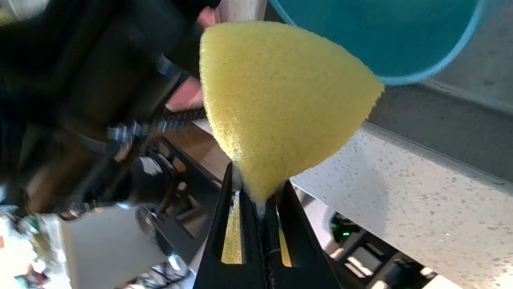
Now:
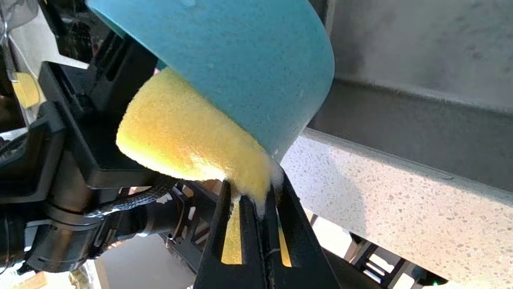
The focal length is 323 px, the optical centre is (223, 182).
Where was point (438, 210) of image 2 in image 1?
[479, 217]
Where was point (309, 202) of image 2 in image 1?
[324, 192]
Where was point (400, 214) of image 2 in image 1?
[431, 217]
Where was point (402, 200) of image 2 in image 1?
[437, 201]
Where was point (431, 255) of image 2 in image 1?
[458, 265]
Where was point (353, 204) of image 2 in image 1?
[376, 199]
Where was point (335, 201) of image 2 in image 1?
[355, 194]
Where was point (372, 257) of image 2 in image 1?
[351, 258]
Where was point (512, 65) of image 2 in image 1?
out of view
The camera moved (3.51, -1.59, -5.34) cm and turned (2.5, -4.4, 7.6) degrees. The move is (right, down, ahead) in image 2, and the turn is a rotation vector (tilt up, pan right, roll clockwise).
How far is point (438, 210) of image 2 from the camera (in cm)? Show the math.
In image 1: (479, 217)
Lens distortion: small
Without the rotation = (479, 217) rotated by (-2.5, 4.4, -7.6) degrees = (527, 196)
Disparity in x = 527 − 438 = 89 px
Pixels from centre = 527 − 223 = 304 px
Depth = (focal length × move right − pixels from centre × move ahead) / disparity = (323 × 3.51 − 304 × (-5.34)) / 89 = (1133.73 − (-1623.36)) / 89 = 2757.09 / 89 = 31.0 cm
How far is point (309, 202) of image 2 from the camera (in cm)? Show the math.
In image 1: (324, 192)
Lens distortion: small
Without the rotation = (324, 192) rotated by (-2.5, 4.4, -7.6) degrees = (353, 191)
Disparity in x = 353 − 309 = 44 px
Pixels from centre = 353 − 223 = 130 px
Depth = (focal length × move right − pixels from centre × move ahead) / disparity = (323 × 3.51 − 130 × (-5.34)) / 44 = (1133.73 − (-694.2)) / 44 = 1827.93 / 44 = 41.5 cm
